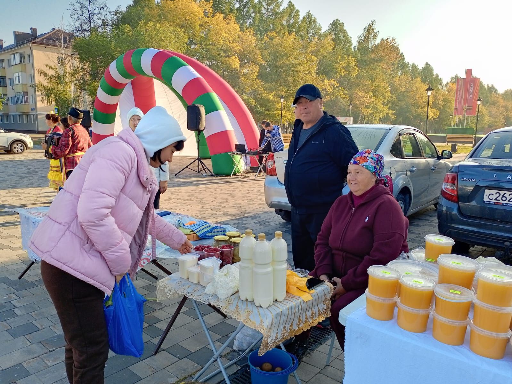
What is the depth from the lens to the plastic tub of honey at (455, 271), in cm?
157.7
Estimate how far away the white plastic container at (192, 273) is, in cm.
235.4
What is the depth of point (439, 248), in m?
2.100
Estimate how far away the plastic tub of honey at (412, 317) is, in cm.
150.5
